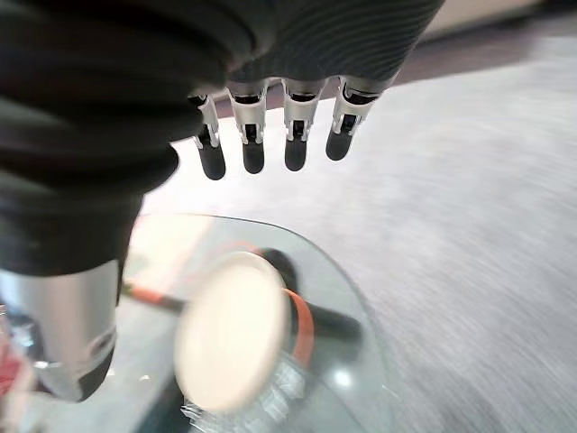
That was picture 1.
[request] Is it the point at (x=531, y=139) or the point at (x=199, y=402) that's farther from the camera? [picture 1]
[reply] The point at (x=531, y=139)
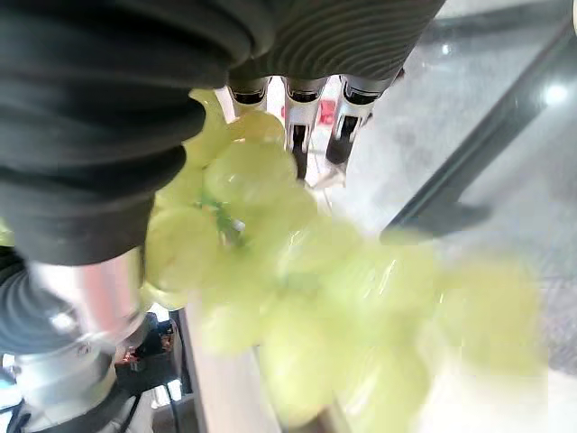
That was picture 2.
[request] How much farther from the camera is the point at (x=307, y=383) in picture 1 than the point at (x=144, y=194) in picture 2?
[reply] 23.1 cm
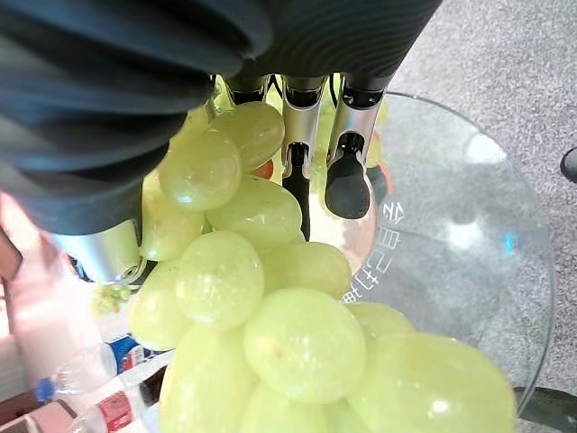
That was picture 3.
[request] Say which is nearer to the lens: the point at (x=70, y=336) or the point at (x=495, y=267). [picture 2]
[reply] The point at (x=495, y=267)
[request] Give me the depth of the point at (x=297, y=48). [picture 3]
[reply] 7.0 cm
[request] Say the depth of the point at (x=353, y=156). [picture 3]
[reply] 11.9 cm
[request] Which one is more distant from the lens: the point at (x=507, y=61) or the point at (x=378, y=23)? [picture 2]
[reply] The point at (x=507, y=61)
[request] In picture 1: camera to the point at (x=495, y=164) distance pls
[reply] 68.6 cm
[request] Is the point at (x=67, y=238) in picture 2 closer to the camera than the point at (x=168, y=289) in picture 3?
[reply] Yes
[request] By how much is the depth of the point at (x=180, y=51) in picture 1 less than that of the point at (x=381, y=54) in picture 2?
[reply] 3.1 cm
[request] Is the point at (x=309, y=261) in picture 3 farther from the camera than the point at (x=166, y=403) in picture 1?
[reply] No
